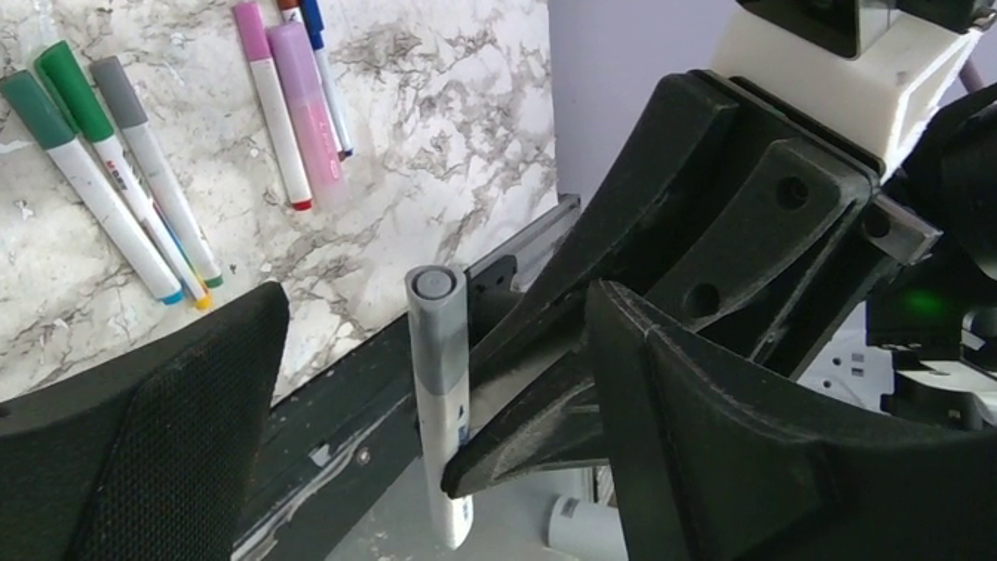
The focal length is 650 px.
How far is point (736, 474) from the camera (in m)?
0.071
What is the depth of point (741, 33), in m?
0.184
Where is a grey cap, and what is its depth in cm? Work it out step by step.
Location: (107, 71)
Edge pixels: (101, 59), (135, 125)
Apparent span = √((135 - 101)² + (125 - 59)²) = 74 px
Real span ≈ 3.1 cm
Distance from the camera = focal length × real span / apparent span = 650 × 3.1 / 74 = 27.2 cm
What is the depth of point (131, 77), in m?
0.295
